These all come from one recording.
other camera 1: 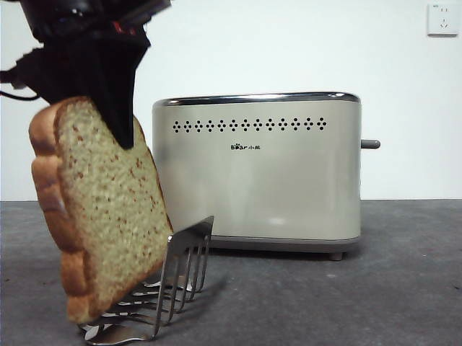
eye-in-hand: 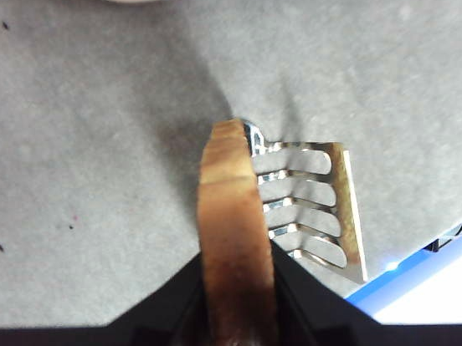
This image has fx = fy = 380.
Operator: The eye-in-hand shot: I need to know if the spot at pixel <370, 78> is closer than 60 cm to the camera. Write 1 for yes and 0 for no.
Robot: 1
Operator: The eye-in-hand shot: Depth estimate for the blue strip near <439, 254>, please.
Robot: 29.9 cm
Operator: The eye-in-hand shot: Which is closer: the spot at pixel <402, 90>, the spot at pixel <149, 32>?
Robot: the spot at pixel <149, 32>
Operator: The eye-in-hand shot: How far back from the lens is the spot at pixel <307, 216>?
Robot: 26.0 cm
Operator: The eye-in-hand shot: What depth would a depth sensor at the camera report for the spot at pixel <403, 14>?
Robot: 25.8 cm
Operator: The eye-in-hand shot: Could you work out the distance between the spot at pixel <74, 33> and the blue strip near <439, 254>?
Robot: 30.2 cm
